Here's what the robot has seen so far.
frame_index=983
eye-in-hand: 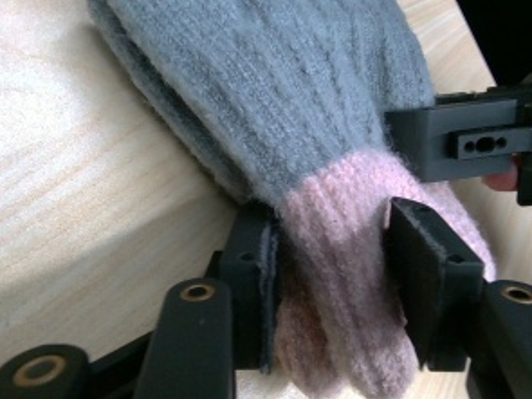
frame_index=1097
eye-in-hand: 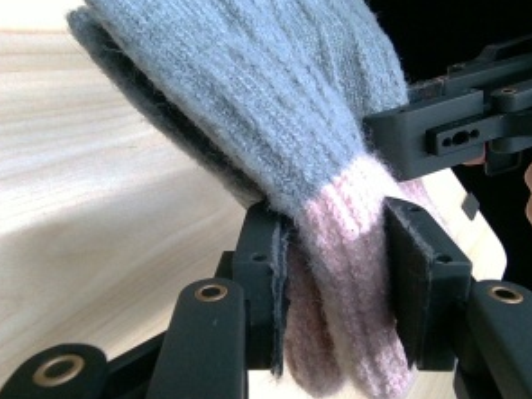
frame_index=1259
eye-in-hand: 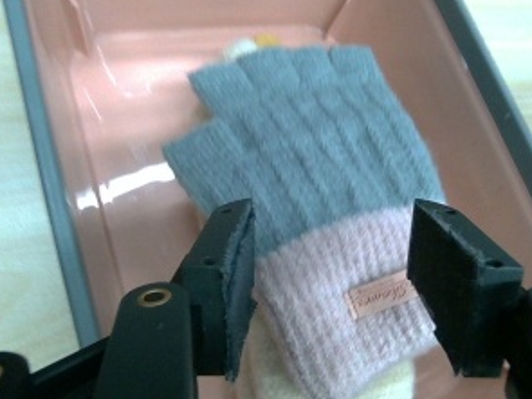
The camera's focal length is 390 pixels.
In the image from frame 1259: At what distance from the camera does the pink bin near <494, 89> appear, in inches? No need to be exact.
roughly 7 inches
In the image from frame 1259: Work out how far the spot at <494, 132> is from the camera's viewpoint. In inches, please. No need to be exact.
roughly 7 inches
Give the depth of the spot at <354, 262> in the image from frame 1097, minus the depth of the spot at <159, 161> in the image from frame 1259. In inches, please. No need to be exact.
-5 inches
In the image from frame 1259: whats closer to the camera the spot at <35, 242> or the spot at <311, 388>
the spot at <311, 388>
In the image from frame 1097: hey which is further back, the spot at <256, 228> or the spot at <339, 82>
the spot at <339, 82>
